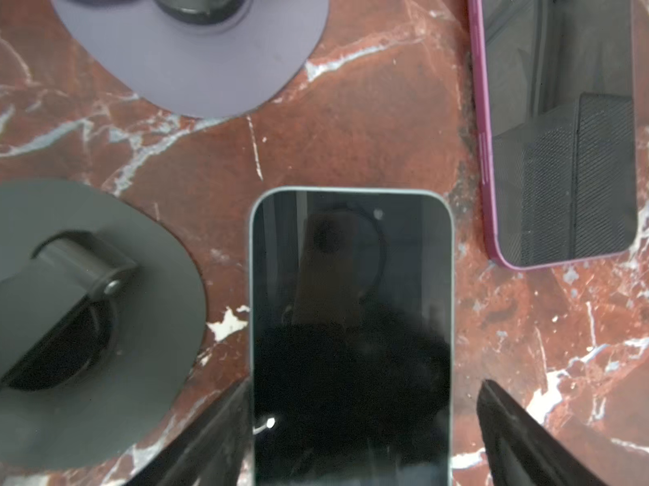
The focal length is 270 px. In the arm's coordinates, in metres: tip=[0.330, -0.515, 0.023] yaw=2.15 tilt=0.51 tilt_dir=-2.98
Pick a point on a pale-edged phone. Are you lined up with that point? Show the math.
Pale-edged phone: at (351, 336)
Going straight down, the gripper lands at: (363, 393)
Error right in the picture ≈ -0.004 m
Error up in the picture ≈ 0.019 m
Picture right, in the arm's axes = (cos(yaw), sin(yaw)) = (cos(2.15), sin(2.15)) = (-0.547, 0.837)
Picture up, in the arm's axes = (-sin(yaw), cos(yaw)) = (-0.837, -0.547)
Move = error right × picture right + error up × picture up = -0.004 × (-0.547, 0.837) + 0.019 × (-0.837, -0.547) = (-0.014, -0.014) m
Target = tip + move = (0.330, -0.515) + (-0.014, -0.014) = (0.316, -0.529) m
Distance to move = √((-0.014)² + (-0.014)²) = 0.01980 m
Lined up (within 0.02 m)? 0.01980 < 0.02, so yes
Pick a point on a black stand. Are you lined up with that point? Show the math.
Black stand: at (82, 315)
Going straight down, the gripper lands at: (363, 393)
Error right in the picture ≈ -0.085 m
Error up in the picture ≈ 0.031 m
Picture right, in the arm's axes = (cos(yaw), sin(yaw)) = (cos(2.15), sin(2.15)) = (-0.547, 0.837)
Picture up, in the arm's axes = (-sin(yaw), cos(yaw)) = (-0.837, -0.547)
Move = error right × picture right + error up × picture up = -0.085 × (-0.547, 0.837) + 0.031 × (-0.837, -0.547) = (0.021, -0.088) m
Target = tip + move = (0.330, -0.515) + (0.021, -0.088) = (0.351, -0.603) m
Distance to move = √(0.021² + (-0.088)²) = 0.090 m
Lined up (within 0.02 m)? 0.090 ≥ 0.02, so no
